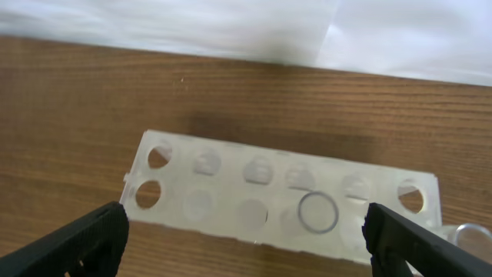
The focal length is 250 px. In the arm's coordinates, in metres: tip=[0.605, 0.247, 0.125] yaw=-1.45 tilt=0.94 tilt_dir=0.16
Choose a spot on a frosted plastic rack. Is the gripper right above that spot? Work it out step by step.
Frosted plastic rack: at (231, 188)
Where the gripper would land: (249, 231)
Error right in the picture ≈ -0.011 m
Error up in the picture ≈ 0.024 m
Picture right, in the arm's axes = (cos(yaw), sin(yaw)) = (cos(-1.45), sin(-1.45)) = (0.121, -0.993)
Picture up, in the arm's axes = (-sin(yaw), cos(yaw)) = (0.993, 0.121)
Move = error right * picture right + error up * picture up = -0.011 * (0.121, -0.993) + 0.024 * (0.993, 0.121) = (0.023, 0.014) m
Goal = tip + move = (0.605, 0.247) + (0.023, 0.014) = (0.628, 0.261) m
Distance to move = sqrt(0.023^2 + 0.014^2) = 0.027 m
Lined up (within 0.02 m)? 0.027 >= 0.02, so no
